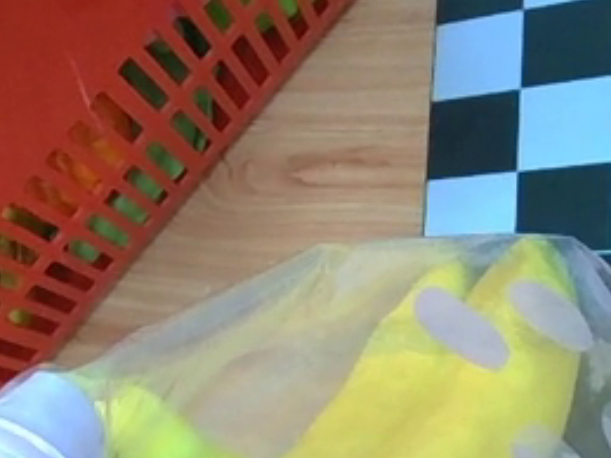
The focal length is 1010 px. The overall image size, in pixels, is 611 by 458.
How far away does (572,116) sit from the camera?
0.419 meters

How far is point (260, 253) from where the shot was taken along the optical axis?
1.621 ft

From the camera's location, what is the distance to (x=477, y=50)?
446 millimetres

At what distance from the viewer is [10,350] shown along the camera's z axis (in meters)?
0.487

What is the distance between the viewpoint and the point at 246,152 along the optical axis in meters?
0.519

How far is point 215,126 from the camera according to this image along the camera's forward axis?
1.657 ft
